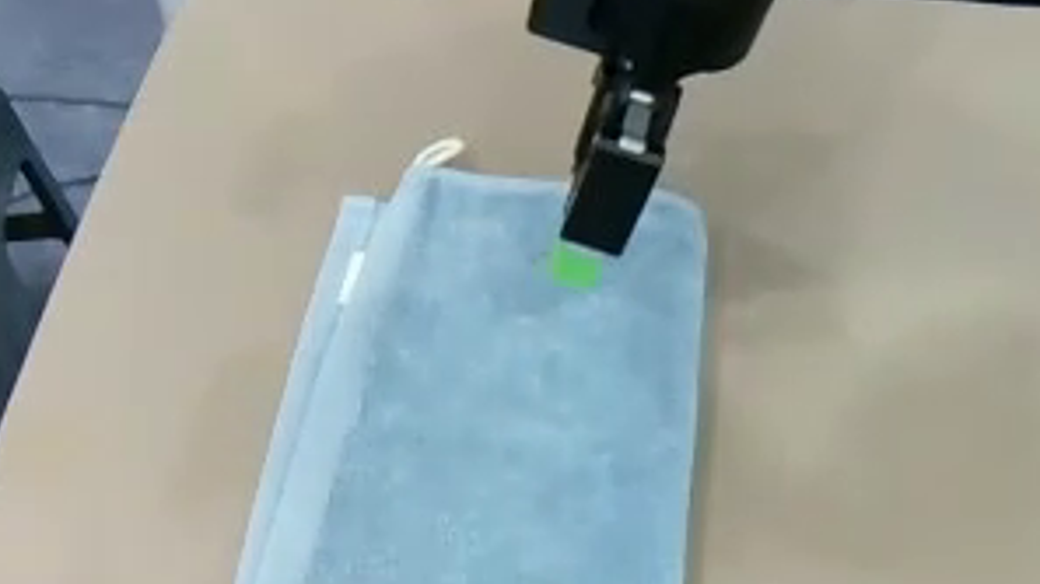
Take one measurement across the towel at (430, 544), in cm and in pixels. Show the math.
Physical span: about 17.9 cm
Opposite edges: (253, 519), (679, 580)
Span in pixels = sqrt((679 - 253)^2 + (580 - 519)^2) = 430 px
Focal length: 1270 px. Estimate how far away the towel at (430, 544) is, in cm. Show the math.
Distance = focal length * physical span / span in pixels = 1270 * 17.9 / 430 = 52.9 cm
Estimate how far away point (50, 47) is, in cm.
194.7
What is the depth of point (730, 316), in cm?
59.1
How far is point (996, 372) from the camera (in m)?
0.587
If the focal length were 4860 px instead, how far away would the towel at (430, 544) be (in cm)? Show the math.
Distance = focal length * physical span / span in pixels = 4860 * 17.9 / 430 = 202.3 cm
